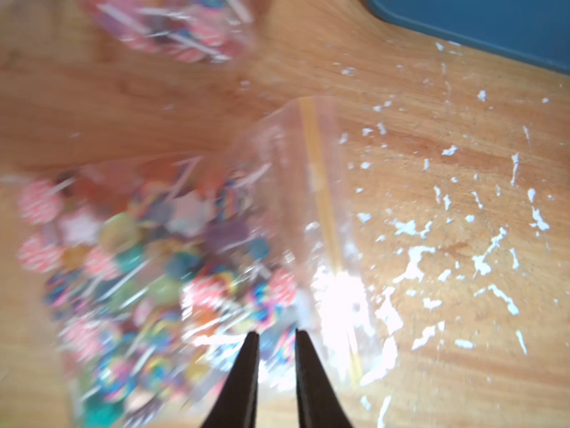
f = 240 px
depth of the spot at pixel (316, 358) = 7.9 centimeters
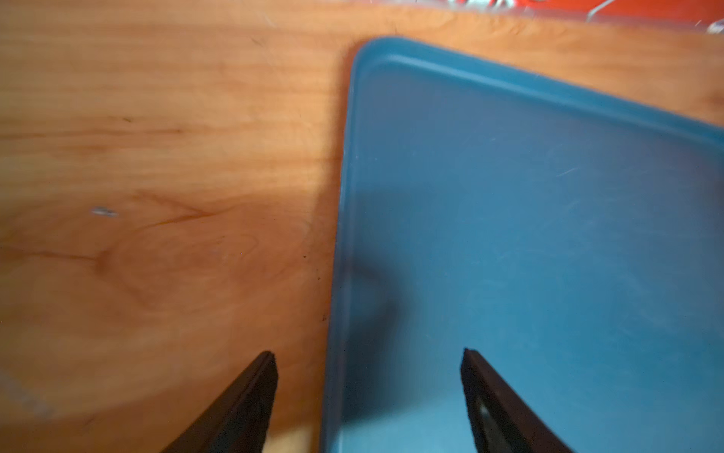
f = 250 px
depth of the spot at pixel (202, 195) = 12.6 centimeters
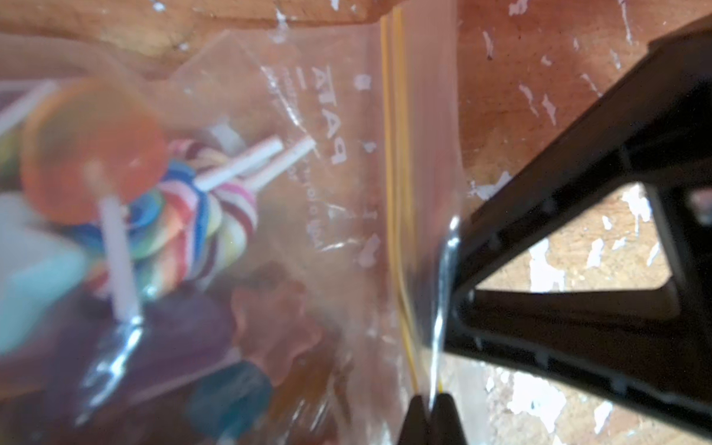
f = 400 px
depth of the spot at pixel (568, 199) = 7.5 centimeters
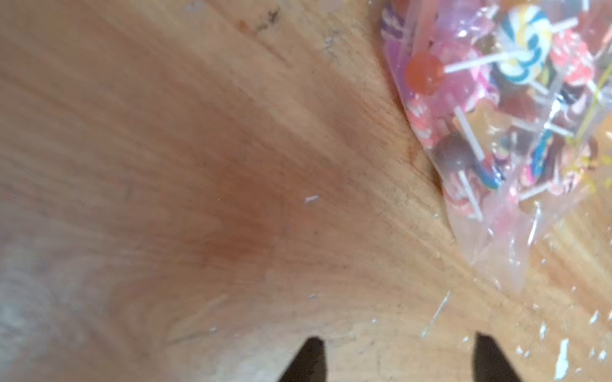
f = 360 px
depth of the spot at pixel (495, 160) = 11.9 centimeters
